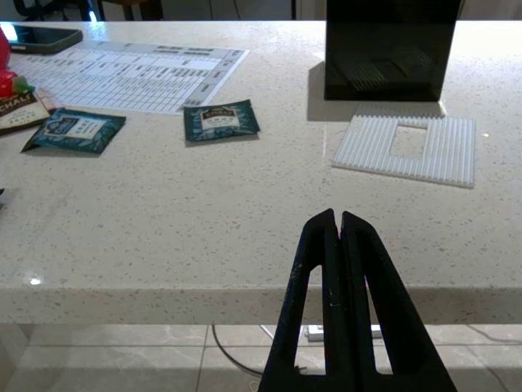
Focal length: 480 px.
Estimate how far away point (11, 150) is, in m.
0.426
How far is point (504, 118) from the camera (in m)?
0.490
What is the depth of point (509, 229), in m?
0.360
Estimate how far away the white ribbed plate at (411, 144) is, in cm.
45.1
